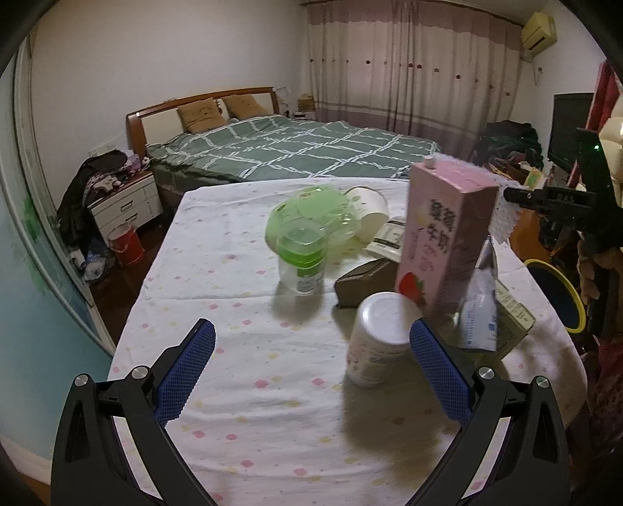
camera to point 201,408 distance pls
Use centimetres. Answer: 16.5 centimetres.
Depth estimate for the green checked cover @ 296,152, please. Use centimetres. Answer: 139.2 centimetres.
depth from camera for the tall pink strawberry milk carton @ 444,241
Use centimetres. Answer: 12.5 centimetres.
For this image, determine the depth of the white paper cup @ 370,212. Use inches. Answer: 12.7 inches.
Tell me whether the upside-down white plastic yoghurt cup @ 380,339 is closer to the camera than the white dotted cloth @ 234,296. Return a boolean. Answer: True
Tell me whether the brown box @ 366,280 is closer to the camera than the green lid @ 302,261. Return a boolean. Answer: True
